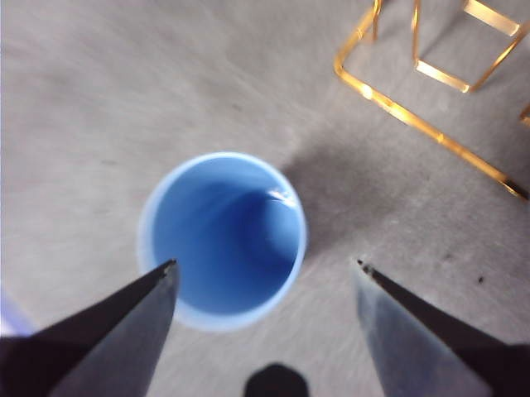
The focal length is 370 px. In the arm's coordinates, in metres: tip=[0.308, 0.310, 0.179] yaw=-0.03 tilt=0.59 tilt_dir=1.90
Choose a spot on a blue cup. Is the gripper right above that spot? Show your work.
Blue cup: pixel (224, 214)
Going straight down, the gripper lands at: (320, 273)
Error right in the image ≈ -0.062 m
Error up in the image ≈ 0.040 m
Image right, in the arm's axes = (cos(yaw), sin(yaw)) = (cos(-0.03), sin(-0.03)) = (1.000, -0.030)
Image up, in the arm's axes = (-sin(yaw), cos(yaw)) = (0.030, 1.000)
Move = error right × image right + error up × image up = -0.062 × (1.000, -0.030) + 0.040 × (0.030, 1.000) = (-0.061, 0.042) m
New position = tip + move = (0.308, 0.310) + (-0.061, 0.042) = (0.247, 0.352) m
Length of the move = √((-0.061)² + 0.042²) = 0.074 m
Lined up (within 0.02 m)? 0.074 ≥ 0.02, so no
